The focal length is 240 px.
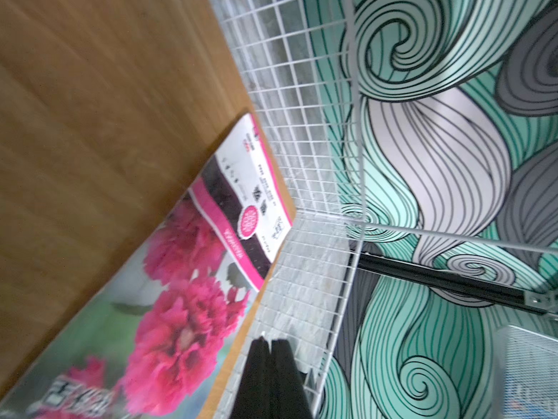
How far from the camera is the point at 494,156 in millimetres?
311

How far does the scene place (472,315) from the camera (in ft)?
1.680

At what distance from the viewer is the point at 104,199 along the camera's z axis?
99 millimetres

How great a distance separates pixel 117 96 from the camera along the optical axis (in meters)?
0.098

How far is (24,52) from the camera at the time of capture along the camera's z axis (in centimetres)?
7.3

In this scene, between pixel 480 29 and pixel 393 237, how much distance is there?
0.369 m

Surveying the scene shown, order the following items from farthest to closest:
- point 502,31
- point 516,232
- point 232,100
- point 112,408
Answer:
point 516,232, point 502,31, point 232,100, point 112,408

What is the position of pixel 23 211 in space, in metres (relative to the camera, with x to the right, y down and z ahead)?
(-0.087, 0.001, 0.078)

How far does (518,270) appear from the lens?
459mm

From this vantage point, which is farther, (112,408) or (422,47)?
(422,47)

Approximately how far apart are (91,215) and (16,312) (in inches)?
1.52

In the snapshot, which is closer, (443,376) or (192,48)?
(192,48)

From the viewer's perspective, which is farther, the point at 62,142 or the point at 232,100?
the point at 232,100

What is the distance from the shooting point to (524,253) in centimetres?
42.2

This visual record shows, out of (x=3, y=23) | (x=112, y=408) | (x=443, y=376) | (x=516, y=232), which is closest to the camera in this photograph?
(x=3, y=23)

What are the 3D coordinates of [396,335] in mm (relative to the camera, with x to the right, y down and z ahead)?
(261, 265, 543)

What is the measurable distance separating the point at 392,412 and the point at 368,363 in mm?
85

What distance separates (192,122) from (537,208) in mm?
461

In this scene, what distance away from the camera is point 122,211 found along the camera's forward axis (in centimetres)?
10.7

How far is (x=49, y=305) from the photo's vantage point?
8.7cm

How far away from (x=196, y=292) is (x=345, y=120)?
0.291m

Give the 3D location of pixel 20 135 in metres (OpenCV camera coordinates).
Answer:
(-0.084, -0.022, 0.075)

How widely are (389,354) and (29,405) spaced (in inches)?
23.71
